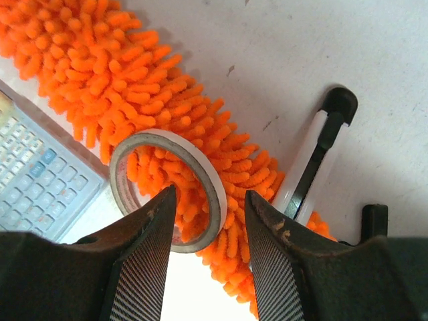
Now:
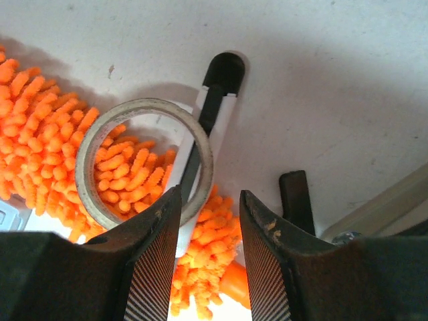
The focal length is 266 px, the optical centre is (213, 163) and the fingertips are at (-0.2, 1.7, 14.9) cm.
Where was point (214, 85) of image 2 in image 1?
[335, 113]
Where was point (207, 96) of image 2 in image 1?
[327, 121]
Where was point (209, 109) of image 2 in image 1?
[328, 132]
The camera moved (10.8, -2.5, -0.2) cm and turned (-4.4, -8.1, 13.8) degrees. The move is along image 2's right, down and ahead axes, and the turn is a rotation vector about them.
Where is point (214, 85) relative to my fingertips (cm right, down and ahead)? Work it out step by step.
In image 1: (335, 113)
Lens distortion: small
Without the rotation = (335, 113) rotated by (4.4, 8.1, -13.8) degrees = (367, 51)
Shift in x = 367 − 214 = 153 px
Pixels from centre = 367 − 213 = 154 px
Depth = (focal length × move right − pixels from centre × move ahead) ÷ shift = (266 × 10.8 − 154 × (-0.2)) ÷ 153 = (2872.8 − (-30.8)) ÷ 153 = 2903.6 ÷ 153 = 19.0 cm
Right of the camera = (x − centre x) × depth ÷ focal length = (214 − 213) × 19.0 ÷ 266 = 0.1 cm
Down from the camera = (y − centre y) × depth ÷ focal length = (85 − 163) × 19.0 ÷ 266 = -5.6 cm
From the fingertips = (right, down, depth) − fingertips = (0.1, -5.6, 19.0) − (-0.2, 1.7, 14.9) = (0.3, -7.3, 4.1) cm
If I closed now, would that point be between the fingertips? no
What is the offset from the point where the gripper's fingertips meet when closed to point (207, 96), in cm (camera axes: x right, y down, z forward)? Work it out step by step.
In image 1: (327, 121)
Lens distortion: small
Without the rotation = (327, 121) rotated by (4.4, 8.1, -13.8) degrees = (360, 63)
Shift in x = 360 − 207 = 153 px
Pixels from centre = 360 − 213 = 147 px
Depth = (focal length × move right − pixels from centre × move ahead) ÷ shift = (266 × 10.8 − 147 × (-0.2)) ÷ 153 = (2872.8 − (-29.4)) ÷ 153 = 2902.2 ÷ 153 = 19.0 cm
Right of the camera = (x − centre x) × depth ÷ focal length = (207 − 213) × 19.0 ÷ 266 = -0.4 cm
Down from the camera = (y − centre y) × depth ÷ focal length = (96 − 163) × 19.0 ÷ 266 = -4.8 cm
From the fingertips = (right, down, depth) − fingertips = (-0.4, -4.8, 19.0) − (-0.2, 1.7, 14.9) = (-0.2, -6.5, 4.1) cm
If I closed now, would that point be between the fingertips? no
